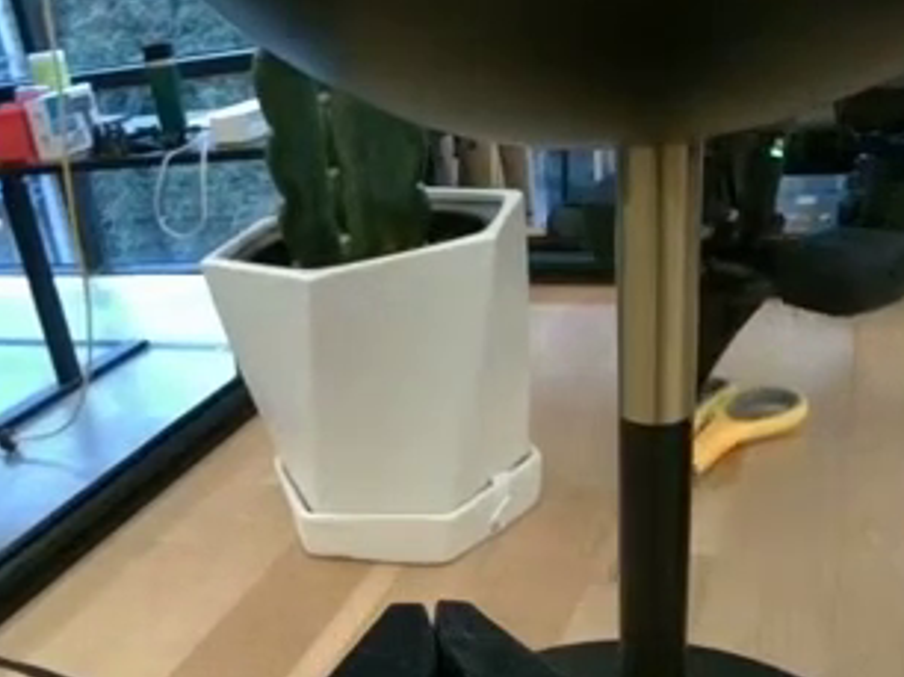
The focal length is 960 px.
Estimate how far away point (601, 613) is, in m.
0.384
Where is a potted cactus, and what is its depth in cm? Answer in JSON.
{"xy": [370, 288], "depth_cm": 36.9}
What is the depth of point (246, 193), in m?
3.564
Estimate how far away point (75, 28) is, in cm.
346.3
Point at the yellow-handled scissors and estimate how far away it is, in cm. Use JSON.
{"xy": [742, 415], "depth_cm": 51.2}
